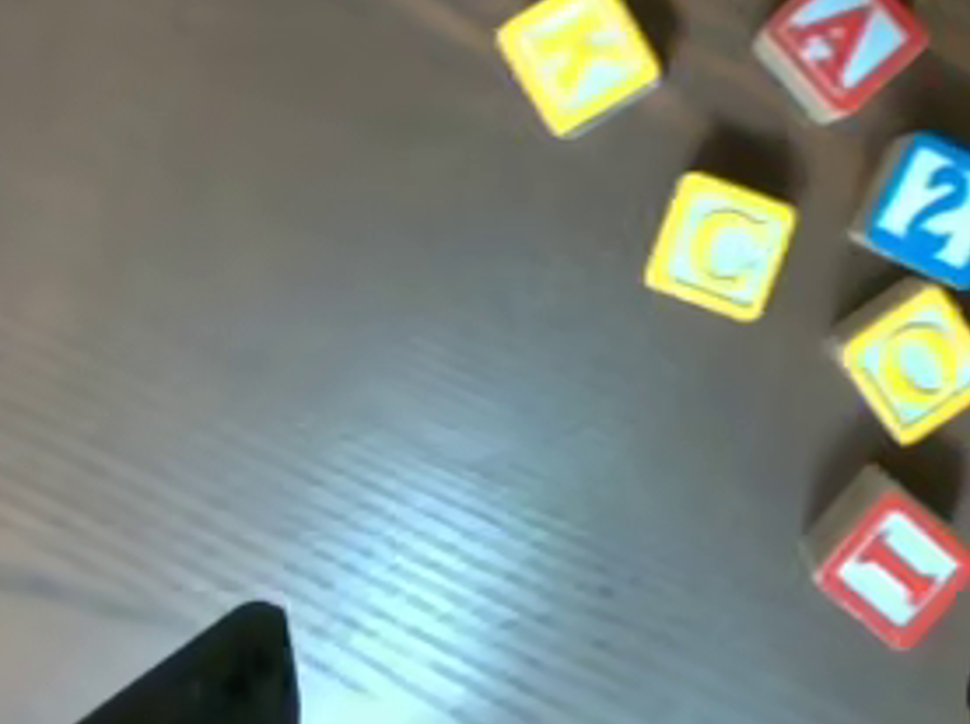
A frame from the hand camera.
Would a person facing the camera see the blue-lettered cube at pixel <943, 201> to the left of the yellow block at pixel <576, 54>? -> yes
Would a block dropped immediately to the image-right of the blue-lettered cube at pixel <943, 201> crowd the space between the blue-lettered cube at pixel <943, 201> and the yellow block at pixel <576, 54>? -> no
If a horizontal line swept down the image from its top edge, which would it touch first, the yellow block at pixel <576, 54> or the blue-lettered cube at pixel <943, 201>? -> the yellow block
